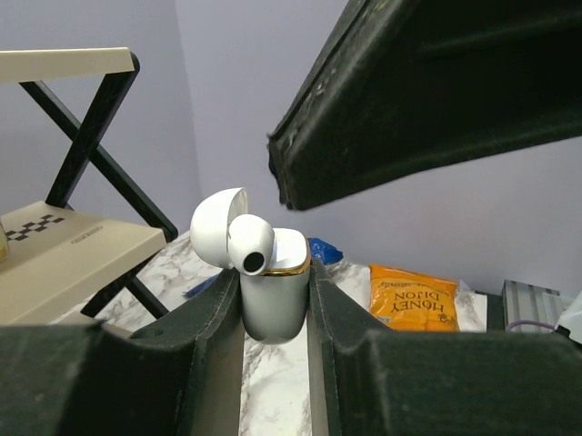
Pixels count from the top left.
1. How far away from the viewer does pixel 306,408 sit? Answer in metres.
0.474 m, roughly.
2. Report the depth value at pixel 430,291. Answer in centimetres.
The depth is 61.8 cm.
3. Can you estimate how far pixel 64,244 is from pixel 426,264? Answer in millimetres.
approx 659 mm
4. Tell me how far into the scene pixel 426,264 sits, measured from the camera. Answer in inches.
It's roughly 30.1 in from the lens.
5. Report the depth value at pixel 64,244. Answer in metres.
0.419 m.
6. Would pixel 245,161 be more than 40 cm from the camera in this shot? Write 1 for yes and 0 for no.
1
